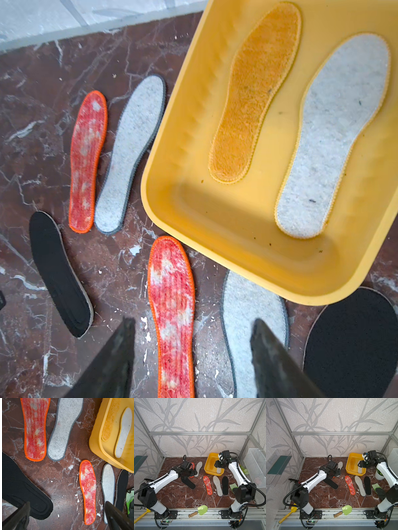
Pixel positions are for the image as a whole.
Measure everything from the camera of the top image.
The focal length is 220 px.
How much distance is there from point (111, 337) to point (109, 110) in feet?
1.303

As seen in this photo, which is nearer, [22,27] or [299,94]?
[299,94]

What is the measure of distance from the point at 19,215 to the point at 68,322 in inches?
9.30

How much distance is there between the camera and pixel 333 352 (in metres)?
0.256

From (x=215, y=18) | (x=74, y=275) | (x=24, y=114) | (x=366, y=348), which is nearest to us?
(x=366, y=348)

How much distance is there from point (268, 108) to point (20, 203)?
50.2 centimetres

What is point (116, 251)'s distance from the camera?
366 mm

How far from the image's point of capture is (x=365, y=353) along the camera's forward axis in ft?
0.810

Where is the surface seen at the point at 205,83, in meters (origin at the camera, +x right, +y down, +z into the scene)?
(0.008, -0.150, 0.313)

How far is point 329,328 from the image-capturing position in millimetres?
261

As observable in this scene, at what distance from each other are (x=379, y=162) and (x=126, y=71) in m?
0.397

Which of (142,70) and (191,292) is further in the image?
(142,70)

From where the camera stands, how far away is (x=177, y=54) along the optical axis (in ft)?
1.198

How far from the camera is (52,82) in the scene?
45.5 cm

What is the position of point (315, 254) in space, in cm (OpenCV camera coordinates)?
(13.8, 6.2, 27.4)

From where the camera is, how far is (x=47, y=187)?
0.431 metres

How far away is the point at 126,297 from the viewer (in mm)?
352

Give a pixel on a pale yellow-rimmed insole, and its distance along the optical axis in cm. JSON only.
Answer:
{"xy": [334, 134], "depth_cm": 27.0}
